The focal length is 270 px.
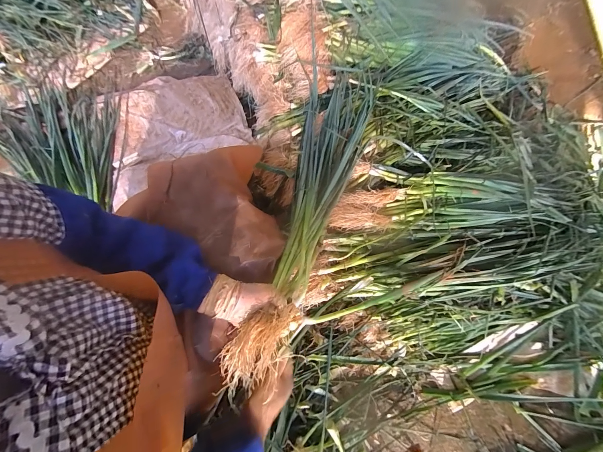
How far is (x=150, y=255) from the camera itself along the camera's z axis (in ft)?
1.243

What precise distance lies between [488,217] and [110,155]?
118.2cm

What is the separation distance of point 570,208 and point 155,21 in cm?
163.8

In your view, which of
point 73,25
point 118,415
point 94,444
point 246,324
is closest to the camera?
point 94,444

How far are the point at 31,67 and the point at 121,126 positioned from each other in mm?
441

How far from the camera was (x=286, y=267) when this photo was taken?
19.69 inches

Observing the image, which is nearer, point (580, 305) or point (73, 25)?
point (580, 305)

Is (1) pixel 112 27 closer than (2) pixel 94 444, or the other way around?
(2) pixel 94 444

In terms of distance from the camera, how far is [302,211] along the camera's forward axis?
555 millimetres

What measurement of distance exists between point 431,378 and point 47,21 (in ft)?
5.824

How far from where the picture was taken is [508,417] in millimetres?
736

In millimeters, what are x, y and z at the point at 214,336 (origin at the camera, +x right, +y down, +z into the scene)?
(-150, 190, 455)

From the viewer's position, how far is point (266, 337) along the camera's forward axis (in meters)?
0.406

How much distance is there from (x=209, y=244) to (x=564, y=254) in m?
0.926

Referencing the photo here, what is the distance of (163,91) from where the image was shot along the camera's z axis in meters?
0.952

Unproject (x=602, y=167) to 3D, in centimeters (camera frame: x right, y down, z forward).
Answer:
(104.4, -20.2, 92.1)

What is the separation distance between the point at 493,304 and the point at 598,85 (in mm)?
1054

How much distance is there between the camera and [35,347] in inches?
6.48

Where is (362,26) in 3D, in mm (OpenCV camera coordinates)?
(170, -554, 737)

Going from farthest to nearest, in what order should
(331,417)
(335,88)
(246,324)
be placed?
(335,88) > (331,417) > (246,324)

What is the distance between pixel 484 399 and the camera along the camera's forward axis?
0.734 m

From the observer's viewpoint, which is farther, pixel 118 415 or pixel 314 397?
pixel 314 397

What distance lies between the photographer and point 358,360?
72.7 cm
